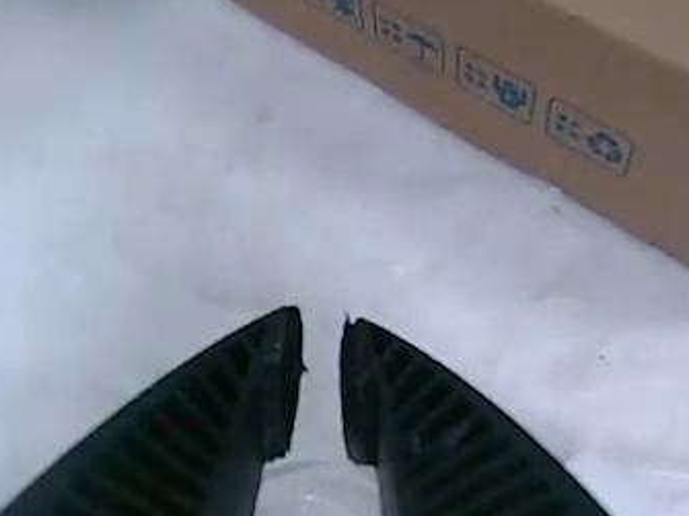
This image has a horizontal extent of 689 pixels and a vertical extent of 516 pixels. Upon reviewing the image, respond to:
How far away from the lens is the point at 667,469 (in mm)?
192

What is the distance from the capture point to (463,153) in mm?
241

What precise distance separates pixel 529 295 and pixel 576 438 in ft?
0.120

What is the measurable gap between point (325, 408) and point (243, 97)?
0.097 m

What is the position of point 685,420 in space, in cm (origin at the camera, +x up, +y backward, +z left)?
(-3.5, -19.7, -7.3)

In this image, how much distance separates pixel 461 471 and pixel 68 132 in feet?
0.598

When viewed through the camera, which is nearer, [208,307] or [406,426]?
[406,426]

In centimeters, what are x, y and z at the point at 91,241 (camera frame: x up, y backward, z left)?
(0.4, -23.5, 6.4)

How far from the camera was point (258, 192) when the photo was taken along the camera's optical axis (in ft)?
0.786

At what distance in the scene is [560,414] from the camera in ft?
0.657

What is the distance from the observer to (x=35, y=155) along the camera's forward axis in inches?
9.88

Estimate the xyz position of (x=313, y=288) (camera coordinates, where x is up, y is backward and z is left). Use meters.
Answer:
(-0.007, -0.222, 0.007)

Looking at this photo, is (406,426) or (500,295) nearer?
(406,426)

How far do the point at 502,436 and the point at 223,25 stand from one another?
192 mm

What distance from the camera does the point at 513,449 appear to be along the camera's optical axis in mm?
110

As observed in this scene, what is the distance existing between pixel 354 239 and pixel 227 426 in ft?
0.388

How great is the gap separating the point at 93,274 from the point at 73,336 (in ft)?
0.056

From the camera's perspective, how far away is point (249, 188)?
240 mm

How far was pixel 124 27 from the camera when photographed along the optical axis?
0.902 feet

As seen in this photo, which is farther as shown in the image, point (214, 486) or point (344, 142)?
point (344, 142)

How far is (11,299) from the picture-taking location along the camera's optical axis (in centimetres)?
22.8
